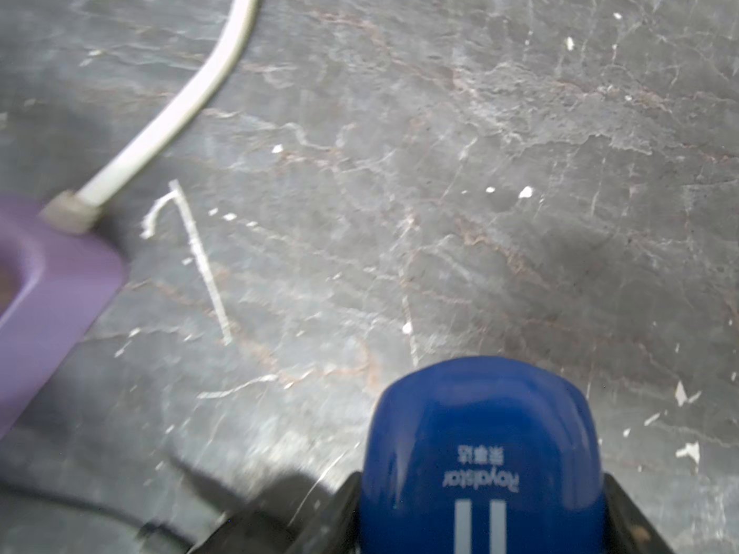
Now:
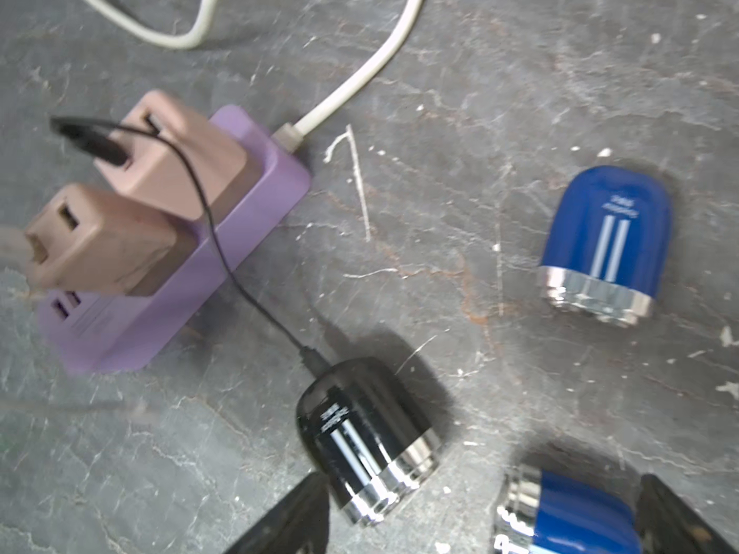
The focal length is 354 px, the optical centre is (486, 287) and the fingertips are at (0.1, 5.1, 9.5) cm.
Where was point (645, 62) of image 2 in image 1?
[561, 74]
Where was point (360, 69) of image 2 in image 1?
[176, 100]
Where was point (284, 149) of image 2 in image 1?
[66, 234]
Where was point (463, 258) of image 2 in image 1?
[365, 348]
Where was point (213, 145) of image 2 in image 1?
out of view
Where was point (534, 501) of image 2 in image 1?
out of view
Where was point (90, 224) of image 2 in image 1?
out of view
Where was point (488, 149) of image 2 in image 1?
[379, 199]
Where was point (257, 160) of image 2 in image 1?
[8, 267]
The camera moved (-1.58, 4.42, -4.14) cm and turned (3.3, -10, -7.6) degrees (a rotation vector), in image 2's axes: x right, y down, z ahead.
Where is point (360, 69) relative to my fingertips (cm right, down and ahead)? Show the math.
Same point in image 1: (176, 100)
Lens distortion: small
With the camera's turn undone = (176, 100) rotated by (-3.3, 10, 7.6) degrees = (299, 115)
Shift in x = 299 - 360 = -61 px
Pixels from centre = 299 - 486 = -187 px
Depth = (focal length * move right - pixels from centre * move ahead) / shift = (354 * (-1.58) - (-187) * (-4.14)) / (-61) = (-559.32 - 774.18) / (-61) = -1333.5 / (-61) = 21.9 cm
Right of the camera: about -7.7 cm
Down from the camera: about -12.6 cm
From the fingertips = (right, down, depth) - fingertips = (-7.7, -12.6, 21.9) - (0.1, 5.1, 9.5) = (-7.8, -17.7, 12.4) cm
Would closing now pinch that exact spot? no
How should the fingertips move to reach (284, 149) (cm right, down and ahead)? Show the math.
Same point in image 1: (66, 234)
Lens distortion: small
With the camera's turn undone = (66, 234) rotated by (-3.3, 10, 7.6) degrees = (200, 219)
Shift in x = 200 - 284 = -84 px
Pixels from centre = 200 - 486 = -286 px
Depth = (focal length * move right - pixels from centre * move ahead) / shift = (354 * (-1.58) - (-286) * (-4.14)) / (-84) = (-559.32 - 1184.04) / (-84) = -1743.36 / (-84) = 20.8 cm
Right of the camera: about -11.9 cm
Down from the camera: about -7.5 cm
From the fingertips = (right, down, depth) - fingertips = (-11.9, -7.5, 20.8) - (0.1, 5.1, 9.5) = (-12.0, -12.6, 11.3) cm
Would closing now pinch that exact spot? no
